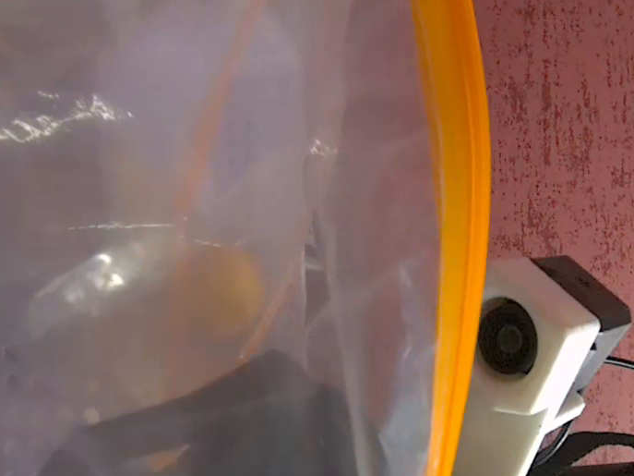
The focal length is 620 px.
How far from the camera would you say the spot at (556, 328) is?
Maybe 6.2 inches.
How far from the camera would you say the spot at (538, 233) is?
Maybe 29.6 inches.
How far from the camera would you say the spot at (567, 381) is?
Maybe 6.5 inches.
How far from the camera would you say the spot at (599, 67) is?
Maybe 28.9 inches.
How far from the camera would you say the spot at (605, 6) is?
Maybe 28.9 inches.
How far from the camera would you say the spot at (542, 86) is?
Maybe 29.7 inches.
